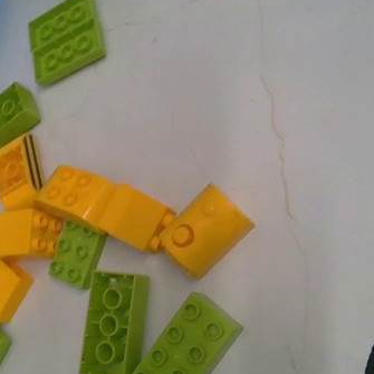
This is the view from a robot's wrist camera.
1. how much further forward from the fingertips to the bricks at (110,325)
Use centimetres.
14.0 centimetres
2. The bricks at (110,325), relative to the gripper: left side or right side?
Left
